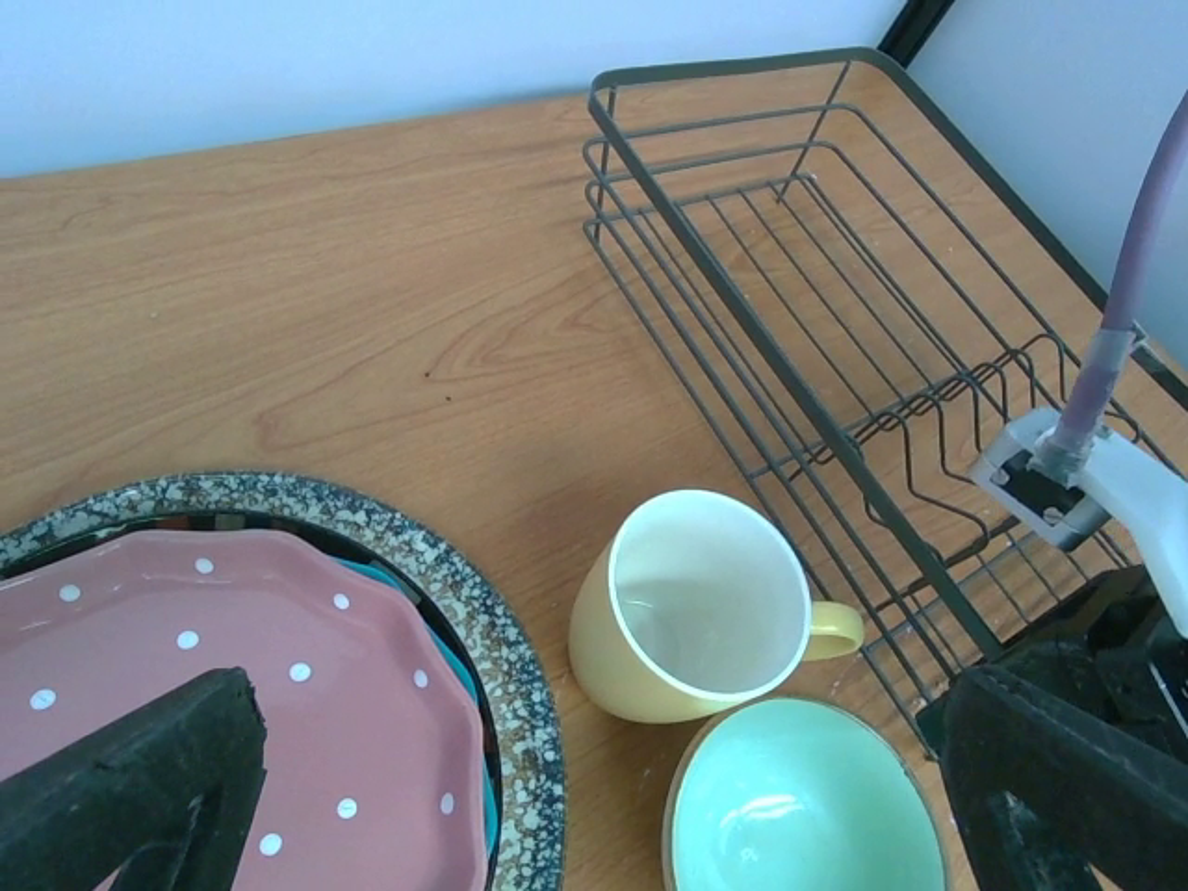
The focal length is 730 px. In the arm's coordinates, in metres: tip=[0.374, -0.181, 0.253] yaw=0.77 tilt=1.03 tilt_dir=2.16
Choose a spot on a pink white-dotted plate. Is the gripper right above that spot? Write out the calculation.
Pink white-dotted plate: at (374, 750)
Spot straight below the gripper: (438, 831)
Gap right in the picture: about -0.025 m
Gap up in the picture: about 0.026 m
Picture right, in the arm's axes = (cos(yaw), sin(yaw)) = (cos(0.77), sin(0.77)) = (0.718, 0.696)
Picture up, in the arm's axes = (-sin(yaw), cos(yaw)) = (-0.696, 0.718)
Move = gap right * picture right + gap up * picture up = -0.025 * (0.718, 0.696) + 0.026 * (-0.696, 0.718) = (-0.036, 0.001) m
Goal = tip + move = (0.374, -0.181) + (-0.036, 0.001) = (0.338, -0.180) m
Length of the move = sqrt((-0.036)^2 + 0.001^2) = 0.036 m
Lined up (within 0.02 m)? 0.036 >= 0.02, so no
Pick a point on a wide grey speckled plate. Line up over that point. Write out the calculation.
Wide grey speckled plate: at (529, 862)
Spot straight below the gripper: (438, 831)
Gap right in the picture: about 0.042 m
Gap up in the picture: about -0.006 m
Picture right, in the arm's axes = (cos(yaw), sin(yaw)) = (cos(0.77), sin(0.77)) = (0.718, 0.696)
Picture up, in the arm's axes = (-sin(yaw), cos(yaw)) = (-0.696, 0.718)
Move = gap right * picture right + gap up * picture up = 0.042 * (0.718, 0.696) + (-0.006) * (-0.696, 0.718) = (0.034, 0.025) m
Goal = tip + move = (0.374, -0.181) + (0.034, 0.025) = (0.408, -0.156) m
Length of the move = sqrt(0.034^2 + 0.025^2) = 0.042 m
Already lined up (within 0.02 m)? 0.042 >= 0.02, so no
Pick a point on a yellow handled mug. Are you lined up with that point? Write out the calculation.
Yellow handled mug: at (695, 617)
Spot straight below the gripper: (438, 831)
Gap right in the picture: about 0.112 m
Gap up in the picture: about 0.097 m
Picture right, in the arm's axes = (cos(yaw), sin(yaw)) = (cos(0.77), sin(0.77)) = (0.718, 0.696)
Picture up, in the arm's axes = (-sin(yaw), cos(yaw)) = (-0.696, 0.718)
Move = gap right * picture right + gap up * picture up = 0.112 * (0.718, 0.696) + 0.097 * (-0.696, 0.718) = (0.013, 0.148) m
Goal = tip + move = (0.374, -0.181) + (0.013, 0.148) = (0.387, -0.033) m
Length of the move = sqrt(0.013^2 + 0.148^2) = 0.149 m
Lined up (within 0.02 m)? 0.149 >= 0.02, so no
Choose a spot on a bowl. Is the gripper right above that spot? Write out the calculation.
Bowl: at (789, 797)
Spot straight below the gripper: (438, 831)
Gap right in the picture: about 0.152 m
Gap up in the picture: about 0.020 m
Picture right, in the arm's axes = (cos(yaw), sin(yaw)) = (cos(0.77), sin(0.77)) = (0.718, 0.696)
Picture up, in the arm's axes = (-sin(yaw), cos(yaw)) = (-0.696, 0.718)
Move = gap right * picture right + gap up * picture up = 0.152 * (0.718, 0.696) + 0.020 * (-0.696, 0.718) = (0.095, 0.120) m
Goal = tip + move = (0.374, -0.181) + (0.095, 0.120) = (0.469, -0.061) m
Length of the move = sqrt(0.095^2 + 0.120^2) = 0.153 m
Lined up (within 0.02 m)? 0.153 >= 0.02, so no
